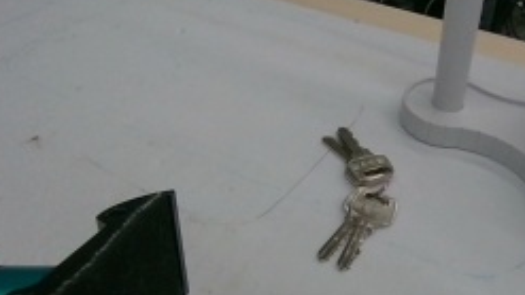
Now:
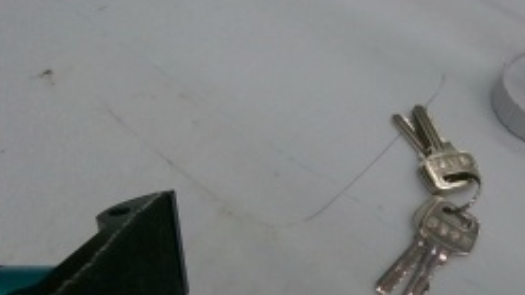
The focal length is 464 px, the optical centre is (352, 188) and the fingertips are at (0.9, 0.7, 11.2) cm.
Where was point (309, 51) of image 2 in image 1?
[252, 101]
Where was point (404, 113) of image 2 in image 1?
[332, 134]
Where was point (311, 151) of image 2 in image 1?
[259, 169]
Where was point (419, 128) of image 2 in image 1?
[344, 142]
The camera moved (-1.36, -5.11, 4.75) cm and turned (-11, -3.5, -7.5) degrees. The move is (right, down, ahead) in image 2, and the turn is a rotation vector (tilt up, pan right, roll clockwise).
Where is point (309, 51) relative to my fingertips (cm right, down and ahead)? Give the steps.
Same point in image 1: (252, 101)
Lens distortion: small
Corrected for the turn = (252, 101) rotated by (11, 3.5, 7.5) degrees = (295, -6)
Disparity in y = -6 - 51 = -57 px
Pixels from centre = -6 - 188 = -194 px
Depth = (focal length · move down - pixels from centre · move ahead) / disparity = (464 · (-5.11) - (-194) · 4.75) / (-57) = (-2371.04 - (-921.5)) / (-57) = -1449.54 / (-57) = 25.4 cm
Right of the camera = (x - centre x) · depth / focal length = (309 - 352) · 25.4 / 464 = -2.4 cm
Down from the camera = (y - centre y) · depth / focal length = (51 - 188) · 25.4 / 464 = -7.5 cm
Offset = (right, down, depth) - fingertips = (-2.4, -7.5, 25.4) - (0.9, 0.7, 11.2) = (-3.3, -8.2, 14.2) cm
Would the fingertips close on that exact spot? no
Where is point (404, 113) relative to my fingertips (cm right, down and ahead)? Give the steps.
Same point in image 1: (332, 134)
Lens distortion: small
Corrected for the turn = (332, 134) rotated by (11, 3.5, 7.5) degrees = (374, 40)
Disparity in y = 40 - 113 = -73 px
Pixels from centre = 40 - 188 = -148 px
Depth = (focal length · move down - pixels from centre · move ahead) / disparity = (464 · (-5.11) - (-148) · 4.75) / (-73) = (-2371.04 - (-703)) / (-73) = -1668.04 / (-73) = 22.8 cm
Right of the camera = (x - centre x) · depth / focal length = (404 - 352) · 22.8 / 464 = 2.6 cm
Down from the camera = (y - centre y) · depth / focal length = (113 - 188) · 22.8 / 464 = -3.7 cm
Offset = (right, down, depth) - fingertips = (2.6, -3.7, 22.8) - (0.9, 0.7, 11.2) = (1.7, -4.4, 11.6) cm
Would the fingertips close on that exact spot? no
